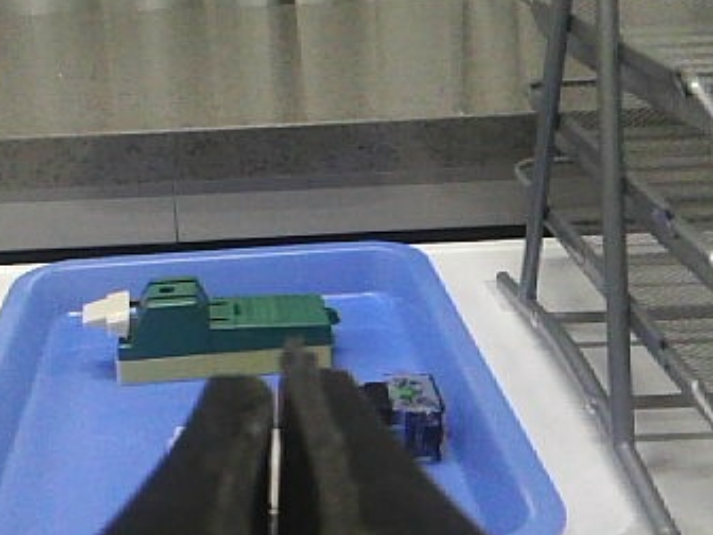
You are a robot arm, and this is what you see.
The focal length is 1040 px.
<question>I'd like the distance from the camera to the green-and-cream block located at 223,332. A rough figure will do.</question>
<answer>0.58 metres</answer>
<question>What depth would a depth sensor at the camera report for the surface at 209,234? A rough figure will do.</question>
<answer>0.77 metres</answer>
<question>Estimate the real-world distance between the green-and-cream block located at 223,332 and the surface at 312,482. A rough figure will do.</question>
<answer>0.49 metres</answer>
<question>Is the camera closer to the surface at 593,170 than to the surface at 312,482? Reply YES or NO.</question>
<answer>NO</answer>
<question>Give the depth of the surface at 242,300 relative to the camera. A rough figure will do.</question>
<answer>0.60 metres</answer>
<question>Tell me whether the surface at 431,168 is closer to the camera than the surface at 68,311. Reply YES or NO.</question>
<answer>NO</answer>
